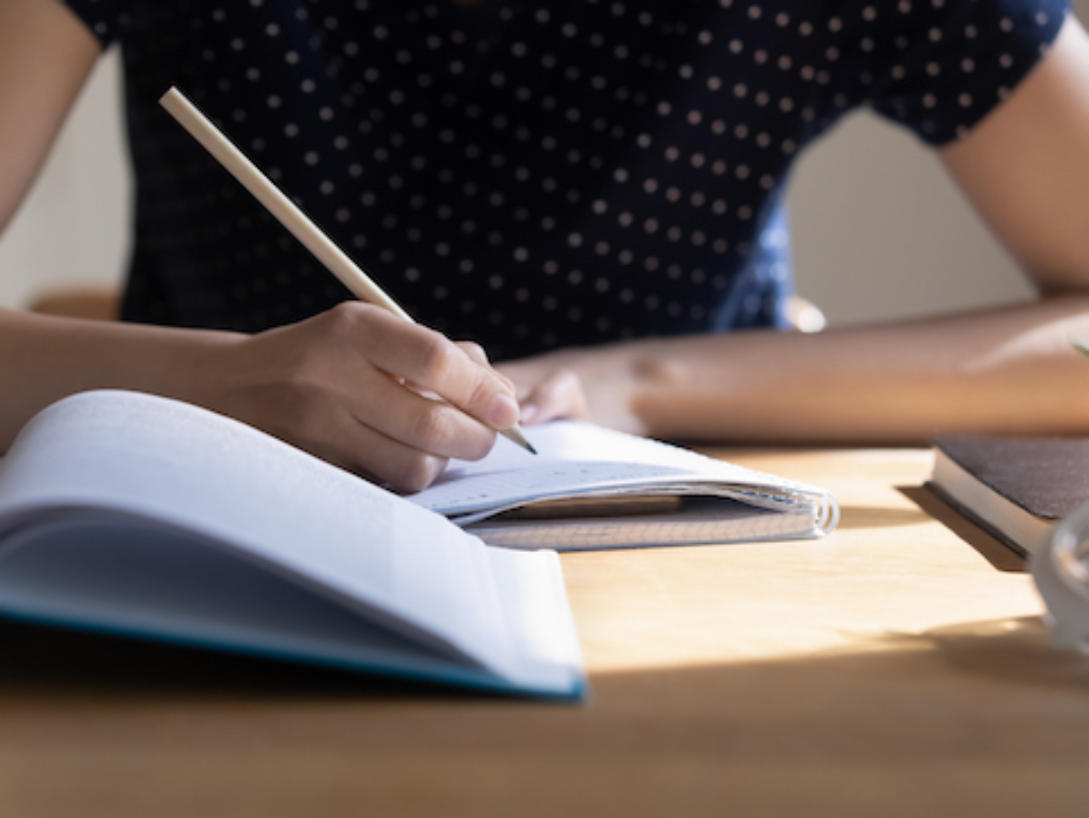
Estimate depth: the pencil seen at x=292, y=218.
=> 64.8 cm
